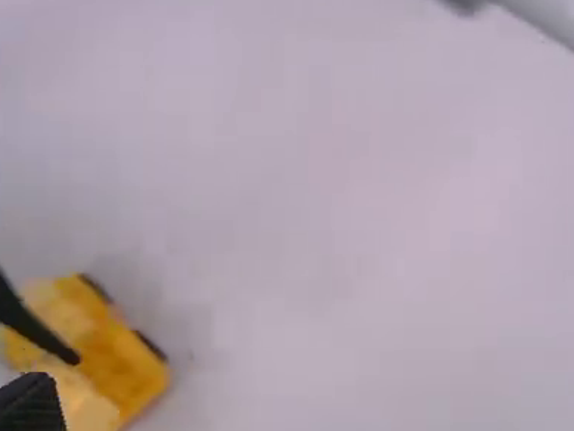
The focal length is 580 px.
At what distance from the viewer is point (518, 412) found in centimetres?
33.2

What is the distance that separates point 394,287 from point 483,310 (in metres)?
0.06

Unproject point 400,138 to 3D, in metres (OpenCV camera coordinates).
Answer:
(0.080, -0.055, 0.402)

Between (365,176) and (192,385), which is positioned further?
(365,176)

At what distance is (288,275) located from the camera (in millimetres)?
368

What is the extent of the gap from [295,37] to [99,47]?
147mm

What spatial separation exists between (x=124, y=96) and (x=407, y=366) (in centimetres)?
26.8

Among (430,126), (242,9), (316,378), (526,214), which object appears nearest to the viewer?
(316,378)

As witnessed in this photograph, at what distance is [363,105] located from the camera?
413 millimetres

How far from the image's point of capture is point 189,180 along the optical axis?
0.40 m

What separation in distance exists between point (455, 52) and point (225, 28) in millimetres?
177

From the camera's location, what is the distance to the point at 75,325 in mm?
324

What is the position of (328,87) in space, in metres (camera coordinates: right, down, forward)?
(0.031, -0.093, 0.419)

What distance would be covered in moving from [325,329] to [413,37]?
0.765 feet

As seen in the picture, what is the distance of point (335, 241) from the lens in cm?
37.6

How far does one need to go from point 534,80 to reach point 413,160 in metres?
0.12

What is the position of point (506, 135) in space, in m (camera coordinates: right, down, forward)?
(0.157, -0.057, 0.400)

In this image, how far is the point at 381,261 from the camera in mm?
369

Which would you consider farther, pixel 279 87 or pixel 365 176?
pixel 279 87

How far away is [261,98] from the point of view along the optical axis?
417mm

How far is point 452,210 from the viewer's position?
381mm

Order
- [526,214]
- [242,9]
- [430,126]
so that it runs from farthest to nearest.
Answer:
[242,9], [430,126], [526,214]

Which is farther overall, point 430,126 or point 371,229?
point 430,126
